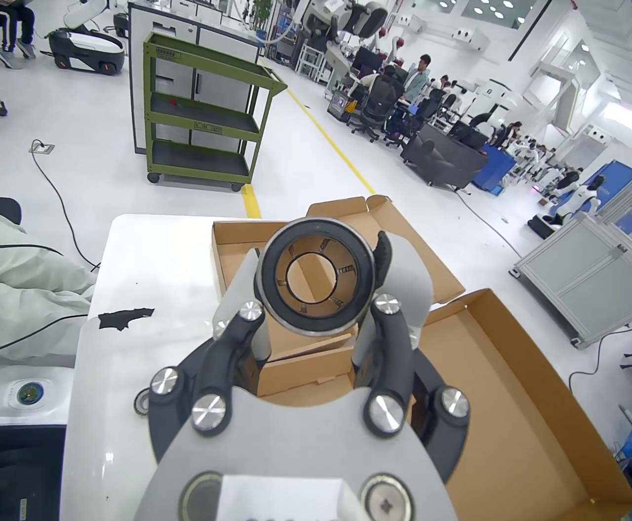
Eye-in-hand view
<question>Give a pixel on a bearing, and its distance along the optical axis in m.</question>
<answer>[320, 322], 0.10 metres</answer>
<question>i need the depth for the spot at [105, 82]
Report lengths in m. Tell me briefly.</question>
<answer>About 2.13 metres from the camera.</answer>
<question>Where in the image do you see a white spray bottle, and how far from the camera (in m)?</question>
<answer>I don't see a white spray bottle.</answer>
